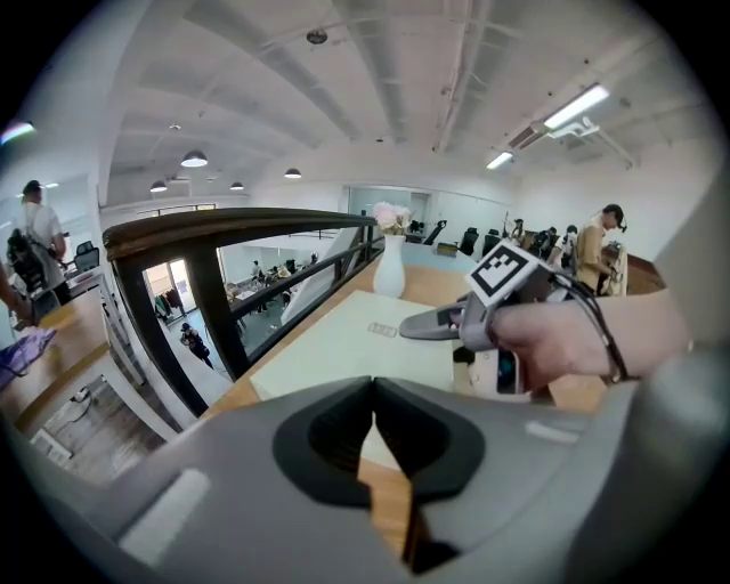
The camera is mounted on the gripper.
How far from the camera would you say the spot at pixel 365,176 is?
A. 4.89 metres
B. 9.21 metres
A.
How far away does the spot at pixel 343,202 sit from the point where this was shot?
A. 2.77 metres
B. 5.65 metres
B.
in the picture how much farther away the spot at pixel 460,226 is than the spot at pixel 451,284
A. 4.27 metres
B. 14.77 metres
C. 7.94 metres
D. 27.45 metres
A.
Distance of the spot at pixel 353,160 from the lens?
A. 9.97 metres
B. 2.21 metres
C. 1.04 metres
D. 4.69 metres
D.
